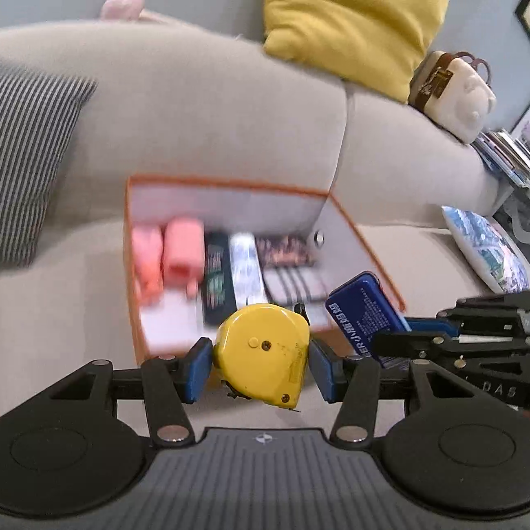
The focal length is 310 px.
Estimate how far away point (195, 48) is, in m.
0.35
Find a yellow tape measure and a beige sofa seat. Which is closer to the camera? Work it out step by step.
Yellow tape measure: pixel (264, 352), depth ≈ 14.3 cm
Beige sofa seat: pixel (38, 326), depth ≈ 27.7 cm
Comparison: 14.3 < 27.7
Closer: yellow tape measure
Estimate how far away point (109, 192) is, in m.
0.40
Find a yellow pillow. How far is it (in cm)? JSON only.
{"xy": [348, 36], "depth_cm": 41.3}
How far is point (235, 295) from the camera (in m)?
0.39
